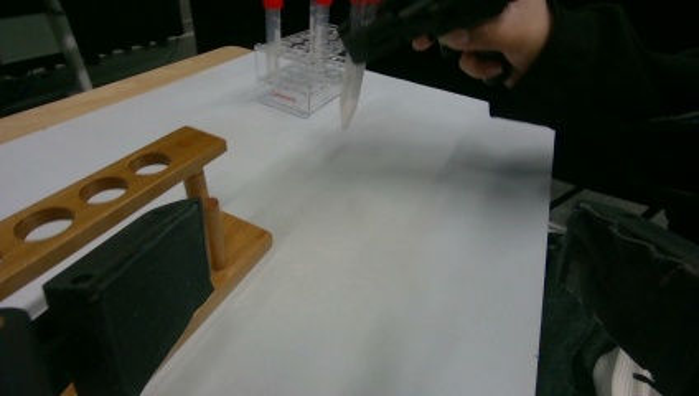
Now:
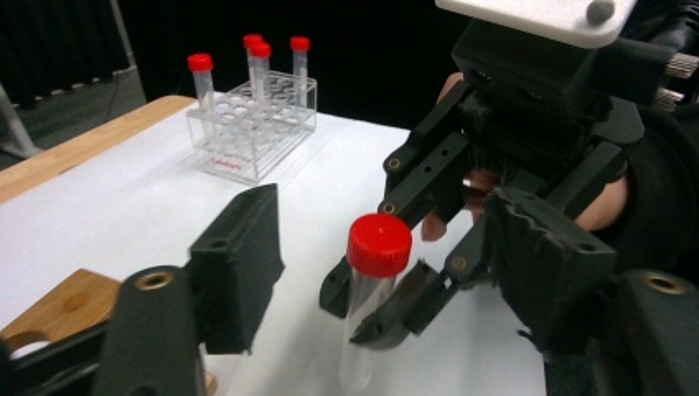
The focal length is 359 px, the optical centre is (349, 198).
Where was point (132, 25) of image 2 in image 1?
out of view
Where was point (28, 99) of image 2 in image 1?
[93, 56]
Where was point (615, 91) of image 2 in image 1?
moved
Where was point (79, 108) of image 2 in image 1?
[136, 67]
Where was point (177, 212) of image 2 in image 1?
[239, 129]
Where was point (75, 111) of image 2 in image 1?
[132, 70]
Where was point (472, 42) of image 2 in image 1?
moved
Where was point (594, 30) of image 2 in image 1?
out of view
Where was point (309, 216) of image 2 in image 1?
[351, 145]
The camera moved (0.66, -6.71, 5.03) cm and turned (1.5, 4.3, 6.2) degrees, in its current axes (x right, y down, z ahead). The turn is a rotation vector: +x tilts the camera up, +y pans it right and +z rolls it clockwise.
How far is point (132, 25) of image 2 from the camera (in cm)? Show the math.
In image 1: out of view, so can't triangulate
Estimated depth ≈ 123.1 cm
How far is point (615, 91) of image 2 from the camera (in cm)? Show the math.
In image 1: it moved, so can't triangulate
Estimated depth ≈ 12.5 cm
